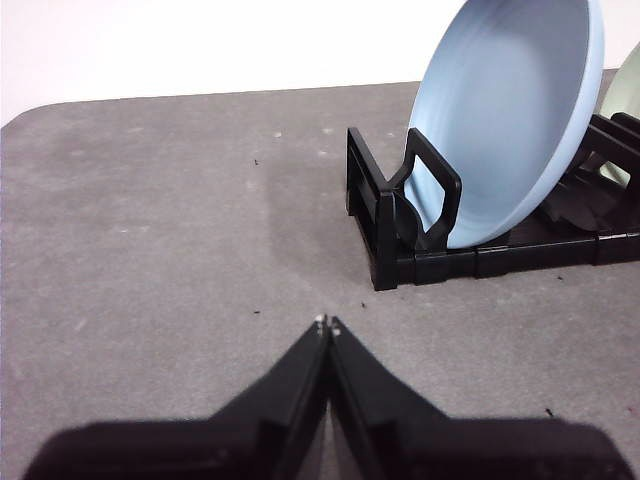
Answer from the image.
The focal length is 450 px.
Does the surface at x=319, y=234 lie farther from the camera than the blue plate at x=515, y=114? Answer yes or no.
Yes.
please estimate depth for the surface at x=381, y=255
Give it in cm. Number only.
31.1
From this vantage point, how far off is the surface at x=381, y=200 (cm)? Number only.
28.5
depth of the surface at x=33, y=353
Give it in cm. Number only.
27.8
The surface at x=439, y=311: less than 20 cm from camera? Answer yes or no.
No.
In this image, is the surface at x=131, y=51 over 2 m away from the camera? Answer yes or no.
No.
